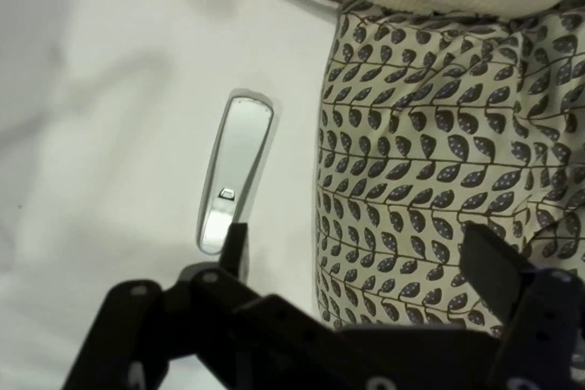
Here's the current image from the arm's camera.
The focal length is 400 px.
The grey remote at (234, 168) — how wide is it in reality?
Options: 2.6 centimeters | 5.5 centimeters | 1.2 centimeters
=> 5.5 centimeters
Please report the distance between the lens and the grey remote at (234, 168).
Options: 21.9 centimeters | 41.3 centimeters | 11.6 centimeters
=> 41.3 centimeters
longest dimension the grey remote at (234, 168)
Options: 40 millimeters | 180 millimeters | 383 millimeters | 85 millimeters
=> 180 millimeters
